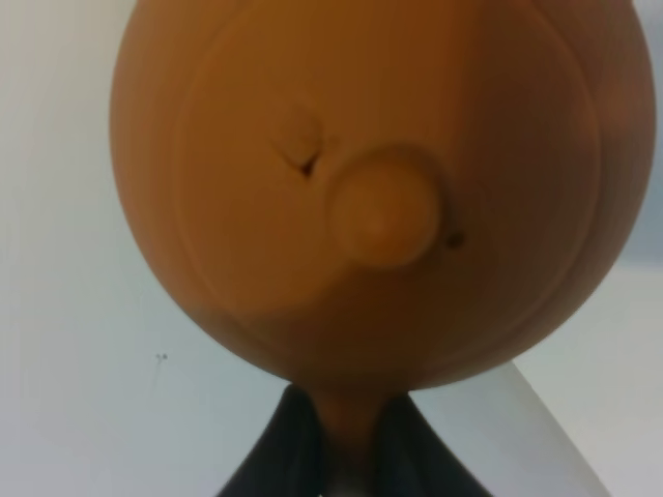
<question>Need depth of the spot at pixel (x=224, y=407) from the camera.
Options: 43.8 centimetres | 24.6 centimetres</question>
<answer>24.6 centimetres</answer>
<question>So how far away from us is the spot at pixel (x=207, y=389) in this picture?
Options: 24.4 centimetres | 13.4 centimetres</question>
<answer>24.4 centimetres</answer>
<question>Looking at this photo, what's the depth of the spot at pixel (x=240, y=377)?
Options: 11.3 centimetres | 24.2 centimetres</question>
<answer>24.2 centimetres</answer>
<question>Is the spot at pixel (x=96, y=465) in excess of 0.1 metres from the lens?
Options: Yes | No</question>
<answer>Yes</answer>
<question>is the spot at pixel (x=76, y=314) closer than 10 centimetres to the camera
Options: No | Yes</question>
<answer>No</answer>
